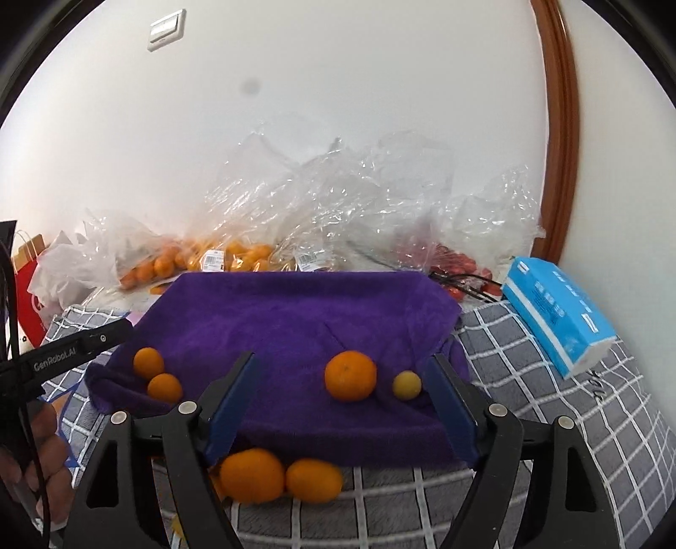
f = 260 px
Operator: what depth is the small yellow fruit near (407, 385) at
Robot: 19.1 cm
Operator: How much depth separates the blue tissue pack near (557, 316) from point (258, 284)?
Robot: 11.5 cm
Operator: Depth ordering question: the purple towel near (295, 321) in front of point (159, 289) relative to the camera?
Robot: yep
